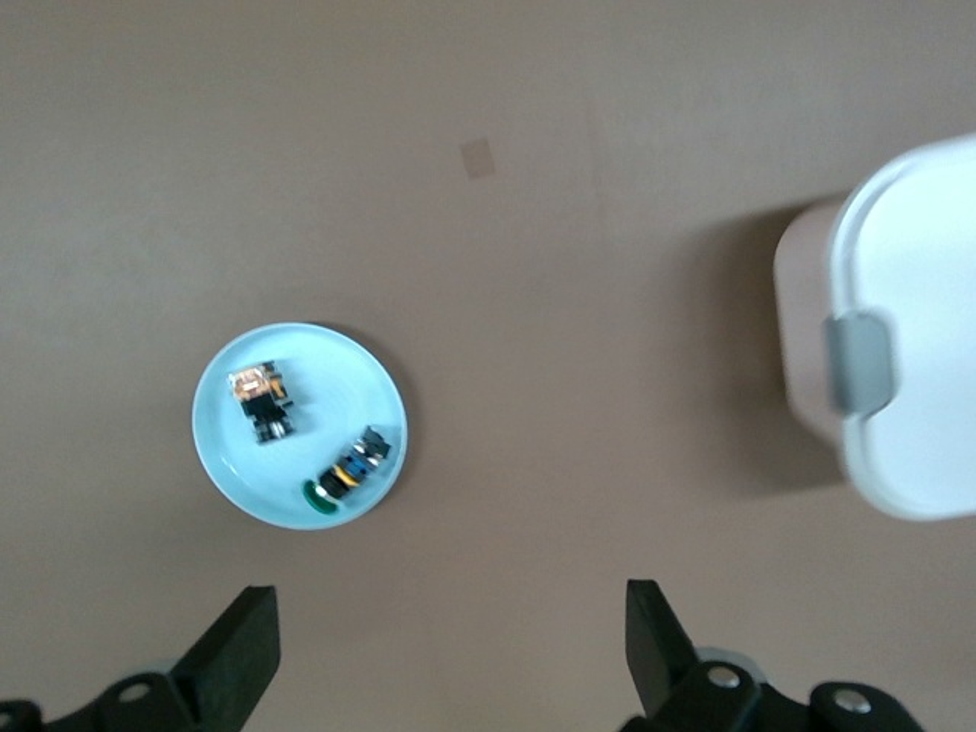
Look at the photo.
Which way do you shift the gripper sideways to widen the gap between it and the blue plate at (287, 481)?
right
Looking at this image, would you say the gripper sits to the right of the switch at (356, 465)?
yes
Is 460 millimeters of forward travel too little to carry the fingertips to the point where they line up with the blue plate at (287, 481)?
no
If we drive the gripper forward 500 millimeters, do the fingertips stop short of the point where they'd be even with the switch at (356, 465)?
no
